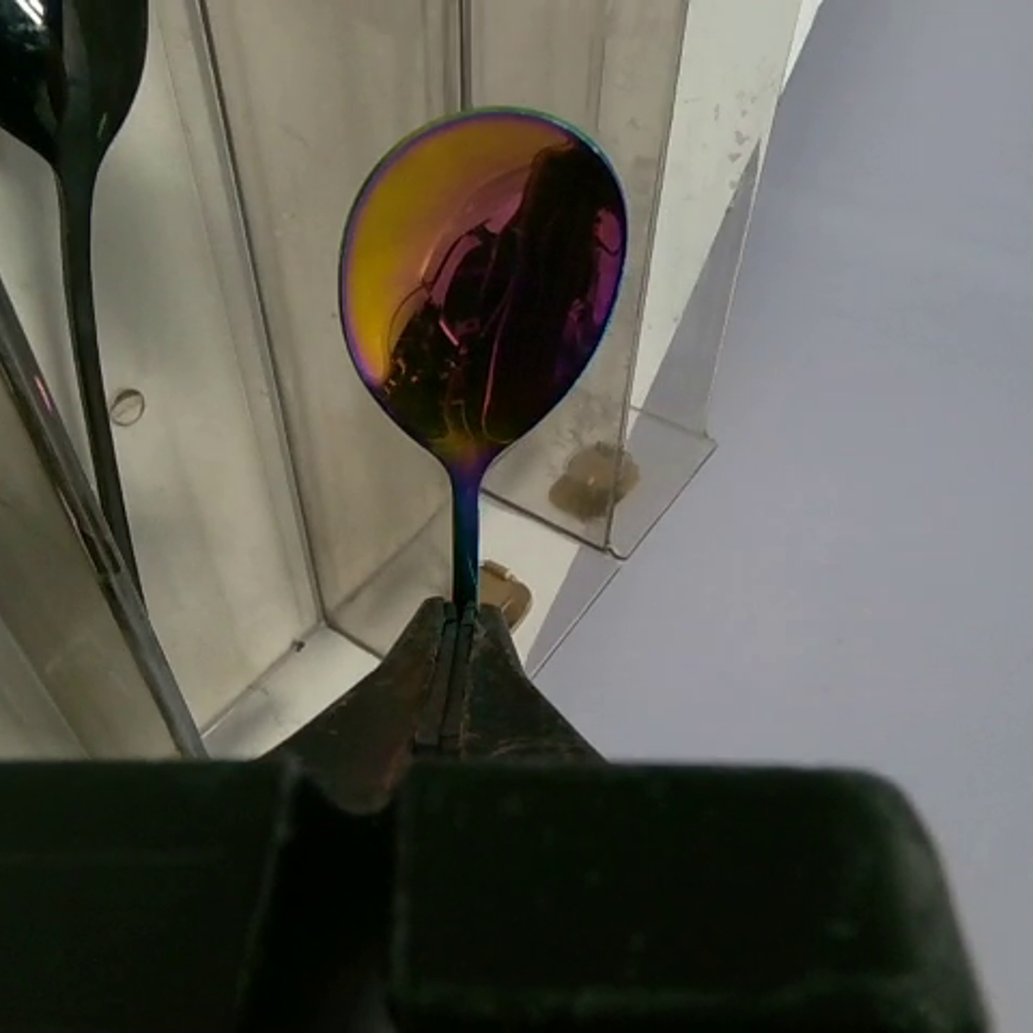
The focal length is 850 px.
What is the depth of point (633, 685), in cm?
51.3
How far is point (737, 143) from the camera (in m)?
0.277
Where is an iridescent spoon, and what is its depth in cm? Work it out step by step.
Pixel: (483, 242)
Endpoints: (341, 285), (564, 392)
Size in the image = sqrt((564 - 341)^2 + (392 - 285)^2) = 247 px
Actual size ≈ 3.4 cm
Depth = focal length * actual size / size in the image = 850 * 3.4 / 247 = 11.7 cm
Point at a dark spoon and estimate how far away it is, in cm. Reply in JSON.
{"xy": [48, 65], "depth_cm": 12.4}
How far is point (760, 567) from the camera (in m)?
0.489
